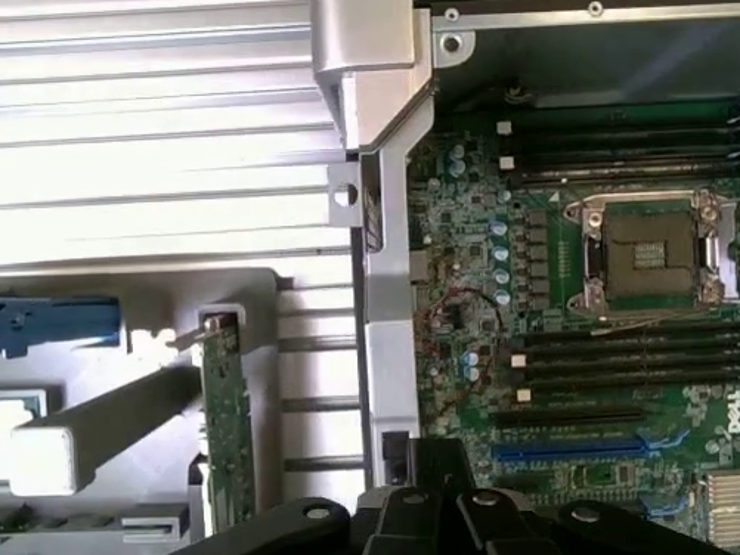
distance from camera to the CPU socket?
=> 34.5 cm
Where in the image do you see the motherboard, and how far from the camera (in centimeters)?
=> (615, 300), 34.7 cm
